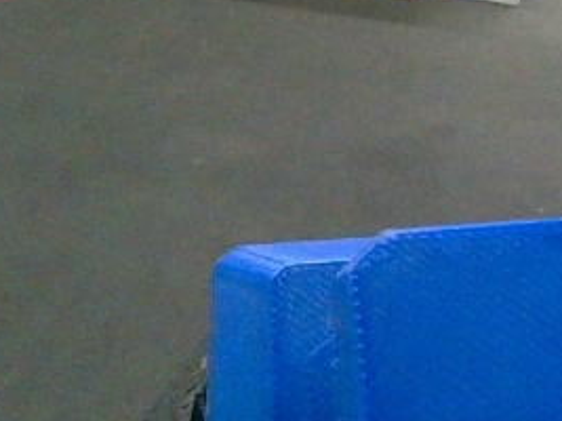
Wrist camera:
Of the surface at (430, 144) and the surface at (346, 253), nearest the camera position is the surface at (346, 253).
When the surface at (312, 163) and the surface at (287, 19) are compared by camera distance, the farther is the surface at (287, 19).
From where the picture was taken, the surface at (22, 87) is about 82.0 centimetres away.
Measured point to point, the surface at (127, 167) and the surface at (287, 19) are 41.6 centimetres apart.
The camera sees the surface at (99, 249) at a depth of 59.4 centimetres.
